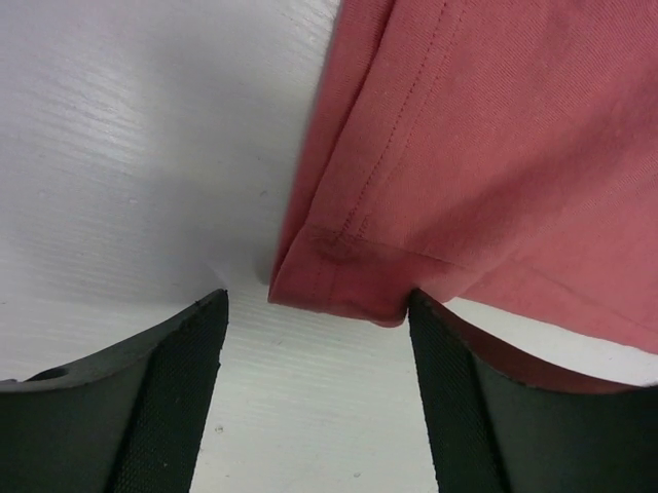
(1) Depth to point (x=404, y=459), please. Measure in inches. Roughly is fine.
Solution: about 9 inches
(2) Point (x=166, y=432) from point (x=371, y=120), distance (inches)? Roughly is fine.
Solution: about 4 inches
(3) Along the viewing direction, how far away is point (x=166, y=432) (inches)? Roughly is fine.
Solution: about 4 inches
(4) How far from point (x=429, y=36) is point (x=291, y=435) (inches)? Roughly is fine.
Solution: about 7 inches
(5) How far back from the lens is point (x=97, y=210) (inches)? Roughly is fine.
Solution: about 5 inches
(6) From where this photo was taken, how far away is point (x=371, y=120) (inches)? Roughly is fine.
Solution: about 5 inches
